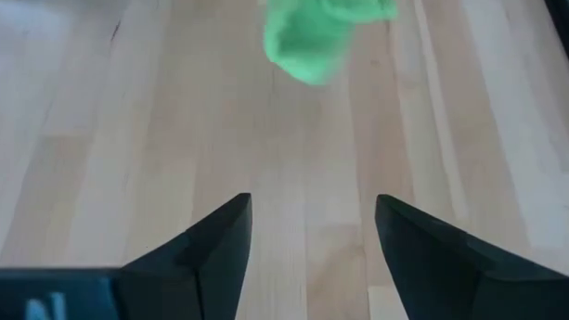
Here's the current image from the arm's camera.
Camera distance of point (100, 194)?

Approximately 24.4 cm.

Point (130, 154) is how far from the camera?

It's 25.7 cm away.

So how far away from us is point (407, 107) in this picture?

Roughly 29.3 cm from the viewpoint.

